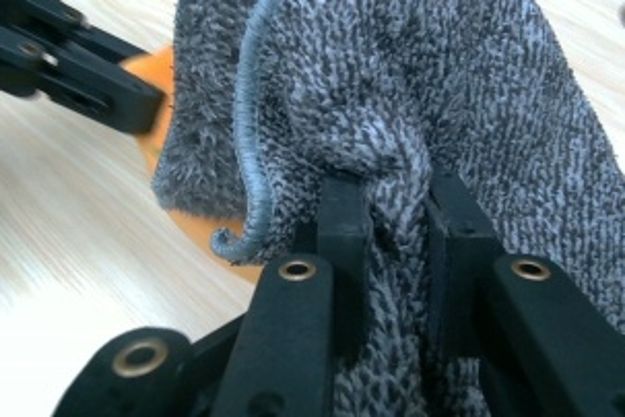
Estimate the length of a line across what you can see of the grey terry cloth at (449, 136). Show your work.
Physical span ≈ 10.0 cm
Opposite edges: (224, 255), (571, 72)
Span in the image = √((571 − 224)² + (255 − 72)²) = 392 px
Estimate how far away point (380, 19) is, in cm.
8.7
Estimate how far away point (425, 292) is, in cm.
8.4
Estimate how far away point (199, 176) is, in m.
0.134
